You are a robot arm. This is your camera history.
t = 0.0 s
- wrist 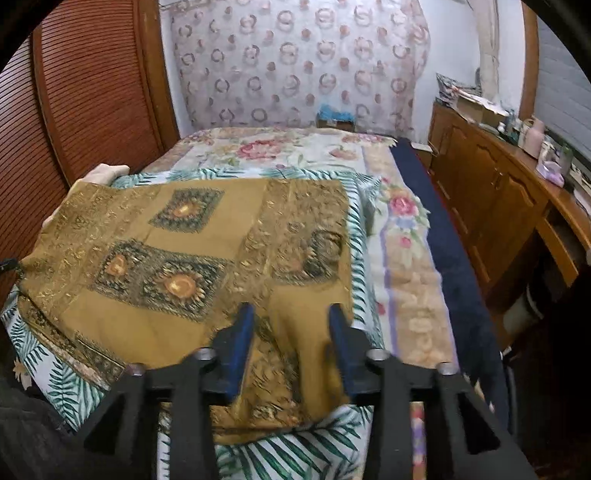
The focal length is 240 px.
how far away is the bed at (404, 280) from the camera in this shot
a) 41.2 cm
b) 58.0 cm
b) 58.0 cm
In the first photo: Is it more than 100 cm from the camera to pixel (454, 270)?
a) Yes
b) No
b) No
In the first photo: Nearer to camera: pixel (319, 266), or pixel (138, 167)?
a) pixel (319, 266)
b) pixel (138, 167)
a) pixel (319, 266)
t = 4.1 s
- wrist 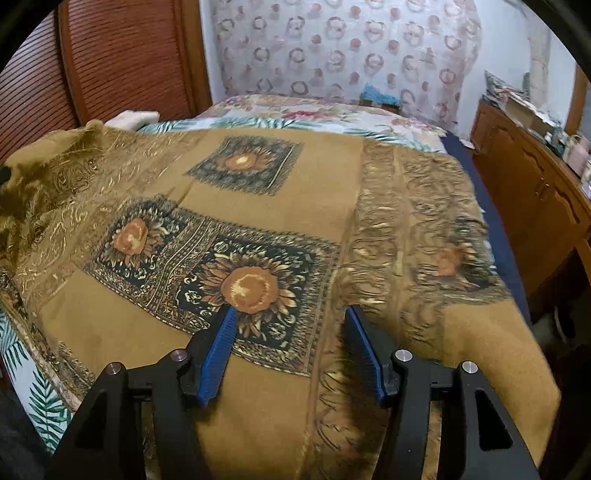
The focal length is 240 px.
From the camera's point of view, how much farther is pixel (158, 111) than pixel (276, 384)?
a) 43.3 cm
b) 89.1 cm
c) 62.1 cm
b) 89.1 cm
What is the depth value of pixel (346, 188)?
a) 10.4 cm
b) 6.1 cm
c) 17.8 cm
c) 17.8 cm
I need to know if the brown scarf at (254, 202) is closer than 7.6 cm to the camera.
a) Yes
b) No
b) No
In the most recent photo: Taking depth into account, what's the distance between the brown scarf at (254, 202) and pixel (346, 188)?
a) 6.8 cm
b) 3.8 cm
a) 6.8 cm
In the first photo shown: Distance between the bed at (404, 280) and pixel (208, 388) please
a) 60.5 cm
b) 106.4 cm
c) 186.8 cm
a) 60.5 cm
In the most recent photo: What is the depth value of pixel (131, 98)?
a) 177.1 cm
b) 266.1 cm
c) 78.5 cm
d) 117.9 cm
c) 78.5 cm
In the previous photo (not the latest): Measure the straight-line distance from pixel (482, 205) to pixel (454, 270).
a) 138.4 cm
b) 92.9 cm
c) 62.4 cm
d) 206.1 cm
b) 92.9 cm
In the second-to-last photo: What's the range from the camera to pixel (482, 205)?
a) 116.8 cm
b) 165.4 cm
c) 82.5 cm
a) 116.8 cm
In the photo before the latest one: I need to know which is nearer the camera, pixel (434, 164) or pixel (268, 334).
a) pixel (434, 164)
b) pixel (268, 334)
b) pixel (268, 334)
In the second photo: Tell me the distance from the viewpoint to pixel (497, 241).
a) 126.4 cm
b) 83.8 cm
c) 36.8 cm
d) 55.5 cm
d) 55.5 cm
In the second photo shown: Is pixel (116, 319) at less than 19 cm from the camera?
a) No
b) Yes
b) Yes
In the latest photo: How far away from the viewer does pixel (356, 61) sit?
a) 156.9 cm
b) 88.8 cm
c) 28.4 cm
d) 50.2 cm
a) 156.9 cm
